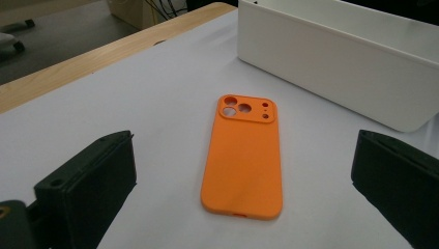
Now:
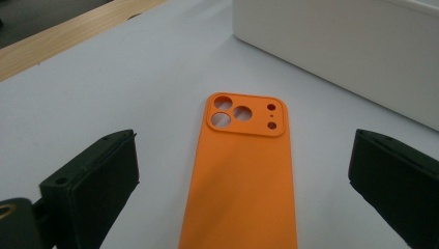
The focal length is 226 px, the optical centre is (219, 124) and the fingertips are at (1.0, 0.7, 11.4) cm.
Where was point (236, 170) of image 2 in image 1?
[240, 143]
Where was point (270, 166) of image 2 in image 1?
[264, 141]
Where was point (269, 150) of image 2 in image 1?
[263, 132]
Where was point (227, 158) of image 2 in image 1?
[234, 135]
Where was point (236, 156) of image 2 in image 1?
[240, 134]
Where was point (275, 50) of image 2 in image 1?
[269, 67]
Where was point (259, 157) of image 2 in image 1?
[256, 135]
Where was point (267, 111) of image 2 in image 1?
[262, 107]
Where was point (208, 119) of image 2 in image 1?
[220, 111]
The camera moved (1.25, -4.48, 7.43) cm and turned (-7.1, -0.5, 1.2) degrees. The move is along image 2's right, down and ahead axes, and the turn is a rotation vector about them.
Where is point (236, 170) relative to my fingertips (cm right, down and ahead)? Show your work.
Same point in image 1: (240, 143)
Lens distortion: small
Corrected for the turn = (240, 143) rotated by (7.1, 0.5, -1.2) degrees = (242, 114)
Shift in y = 114 - 170 = -56 px
Pixels from centre = 114 - 124 = -10 px
Depth = (focal length * move down - pixels from centre * move ahead) / shift = (226 * (-4.48) - (-10) * 7.43) / (-56) = (-1012.48 - (-74.3)) / (-56) = -938.18 / (-56) = 16.8 cm
Right of the camera = (x - centre x) * depth / focal length = (236 - 219) * 16.8 / 226 = 1.3 cm
Down from the camera = (y - centre y) * depth / focal length = (170 - 124) * 16.8 / 226 = 3.4 cm
Offset = (right, down, depth) - fingertips = (1.3, 3.4, 16.8) - (1.0, 0.7, 11.4) = (0.3, 2.7, 5.4) cm
Between the fingers? no
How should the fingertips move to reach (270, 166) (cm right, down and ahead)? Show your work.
Same point in image 1: (264, 141)
Lens distortion: small
Corrected for the turn = (264, 141) rotated by (7.1, 0.5, -1.2) degrees = (266, 112)
Shift in y = 112 - 166 = -54 px
Pixels from centre = 112 - 124 = -12 px
Depth = (focal length * move down - pixels from centre * move ahead) / shift = (226 * (-4.48) - (-12) * 7.43) / (-54) = (-1012.48 - (-89.16)) / (-54) = -923.32 / (-54) = 17.1 cm
Right of the camera = (x - centre x) * depth / focal length = (270 - 219) * 17.1 / 226 = 3.9 cm
Down from the camera = (y - centre y) * depth / focal length = (166 - 124) * 17.1 / 226 = 3.2 cm
Offset = (right, down, depth) - fingertips = (3.9, 3.2, 17.1) - (1.0, 0.7, 11.4) = (2.9, 2.5, 5.7) cm
Between the fingers? no
